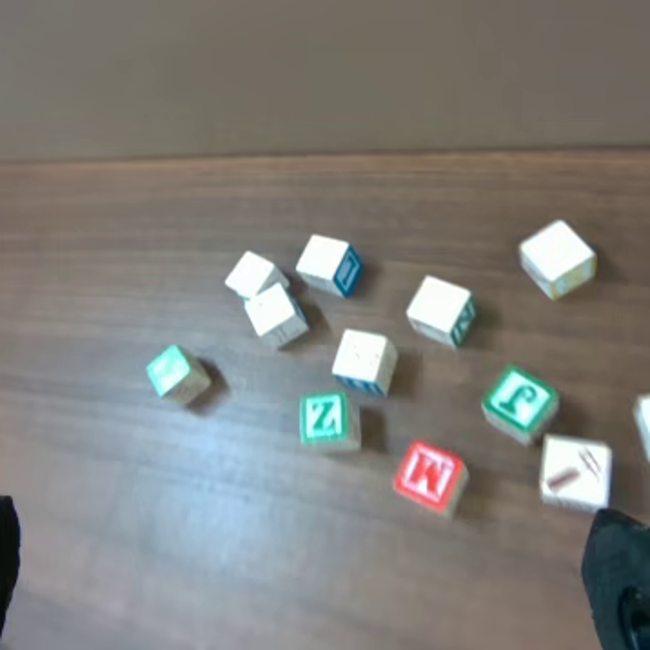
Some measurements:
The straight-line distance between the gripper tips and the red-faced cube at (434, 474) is 24.3 centimeters.
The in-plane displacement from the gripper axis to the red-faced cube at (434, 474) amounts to 7.2 centimeters to the right and 13.8 centimeters down.
